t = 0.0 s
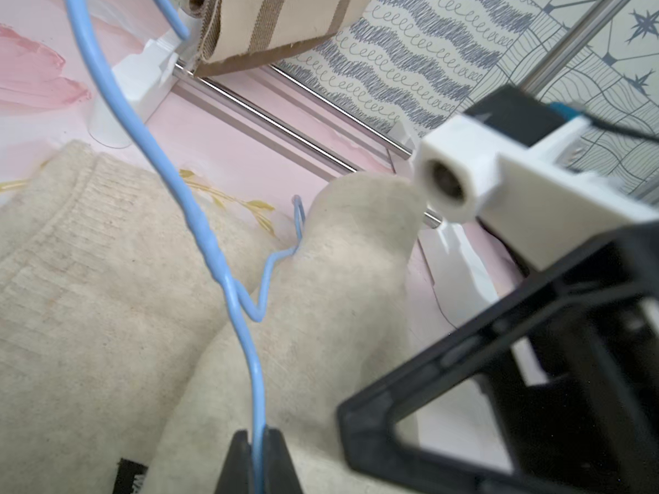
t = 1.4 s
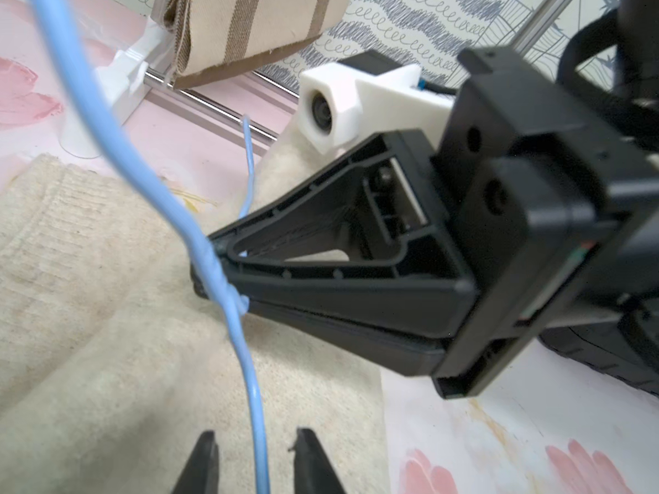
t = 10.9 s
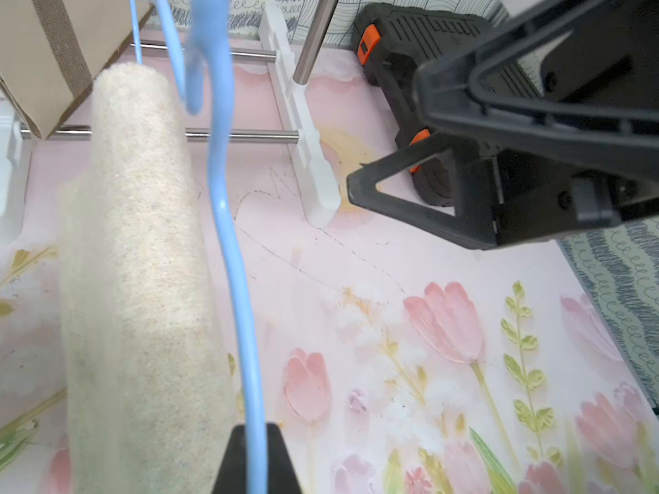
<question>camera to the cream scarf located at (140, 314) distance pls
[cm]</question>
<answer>around 15 centimetres</answer>
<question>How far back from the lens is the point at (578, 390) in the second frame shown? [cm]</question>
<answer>around 47 centimetres</answer>
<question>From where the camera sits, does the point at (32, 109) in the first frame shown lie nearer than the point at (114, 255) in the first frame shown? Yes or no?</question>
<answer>no</answer>
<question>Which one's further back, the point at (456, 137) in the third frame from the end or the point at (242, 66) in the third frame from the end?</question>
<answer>the point at (242, 66) in the third frame from the end</answer>
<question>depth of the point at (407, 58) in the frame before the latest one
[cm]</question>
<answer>around 64 centimetres</answer>
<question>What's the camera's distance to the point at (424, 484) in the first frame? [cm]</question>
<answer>around 9 centimetres</answer>
